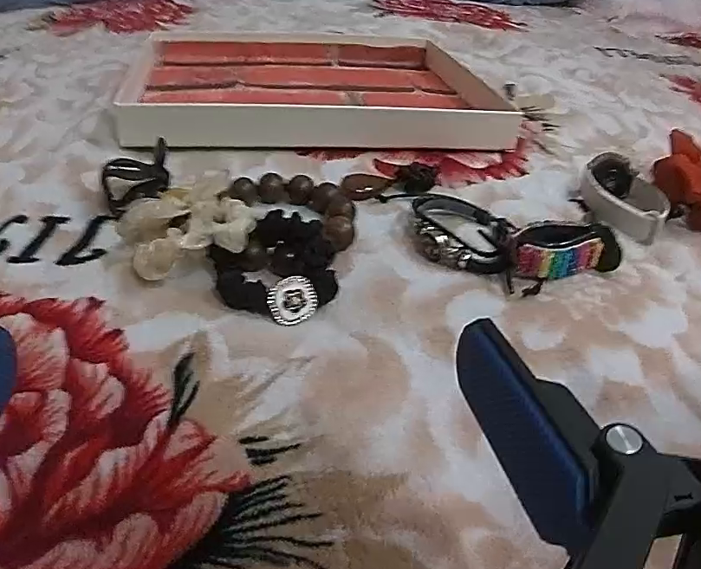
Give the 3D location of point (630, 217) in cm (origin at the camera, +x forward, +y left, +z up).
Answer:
(34.7, -20.4, 3.7)

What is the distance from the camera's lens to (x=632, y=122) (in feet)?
1.679

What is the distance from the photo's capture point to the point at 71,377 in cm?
20.3

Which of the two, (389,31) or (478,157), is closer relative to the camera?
(478,157)

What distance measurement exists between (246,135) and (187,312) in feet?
0.591

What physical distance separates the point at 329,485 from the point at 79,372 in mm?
114

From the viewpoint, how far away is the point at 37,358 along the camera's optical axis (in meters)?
0.207

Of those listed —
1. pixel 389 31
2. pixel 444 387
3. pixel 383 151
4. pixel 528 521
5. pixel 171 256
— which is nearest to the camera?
pixel 528 521

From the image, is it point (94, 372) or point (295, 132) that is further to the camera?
point (295, 132)

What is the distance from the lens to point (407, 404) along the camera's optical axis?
220 millimetres

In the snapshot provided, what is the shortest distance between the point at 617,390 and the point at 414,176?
201 mm

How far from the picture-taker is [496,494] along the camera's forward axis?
0.611ft

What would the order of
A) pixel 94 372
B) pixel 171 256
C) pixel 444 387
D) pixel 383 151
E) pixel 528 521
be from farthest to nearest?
pixel 383 151 > pixel 171 256 > pixel 444 387 > pixel 94 372 > pixel 528 521

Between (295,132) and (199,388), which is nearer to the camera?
(199,388)

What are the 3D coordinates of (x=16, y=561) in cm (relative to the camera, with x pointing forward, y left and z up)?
(13.3, 9.9, -9.7)

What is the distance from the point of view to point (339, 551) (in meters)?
0.164

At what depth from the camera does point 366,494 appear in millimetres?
184

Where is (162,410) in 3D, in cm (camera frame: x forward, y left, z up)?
(20.1, 7.2, -5.2)

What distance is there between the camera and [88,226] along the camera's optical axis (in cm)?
29.3

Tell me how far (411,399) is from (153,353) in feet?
0.369

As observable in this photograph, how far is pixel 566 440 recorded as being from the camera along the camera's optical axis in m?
0.084

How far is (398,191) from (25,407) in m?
0.273

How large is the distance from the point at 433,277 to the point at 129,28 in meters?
0.638
